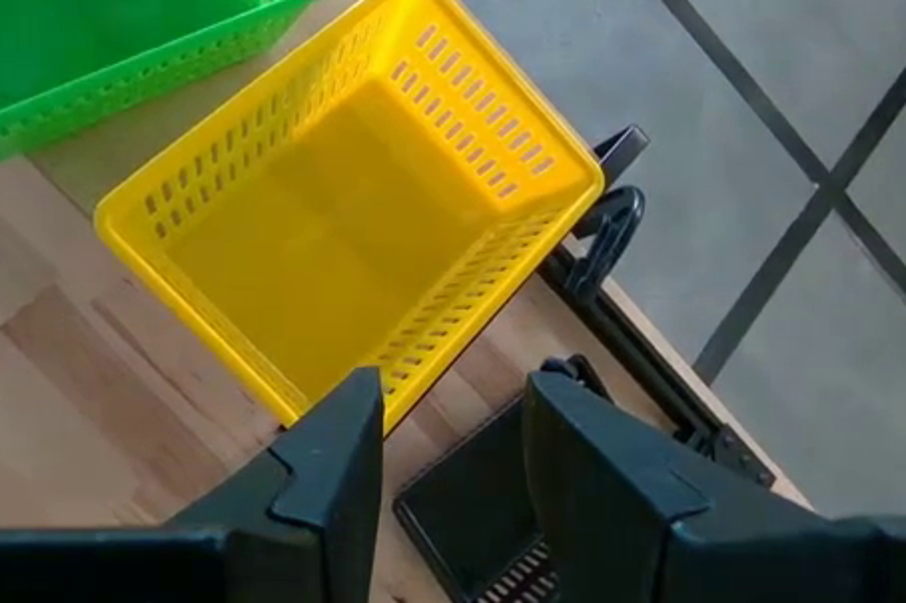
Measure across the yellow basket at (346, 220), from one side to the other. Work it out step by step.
True size ≈ 11.6 cm
Edge pixels: (246, 87), (483, 327)
Size in the image = √((483 − 246)² + (327 − 87)²) = 337 px
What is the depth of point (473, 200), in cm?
29.8
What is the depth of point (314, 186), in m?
0.28
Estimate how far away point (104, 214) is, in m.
0.20
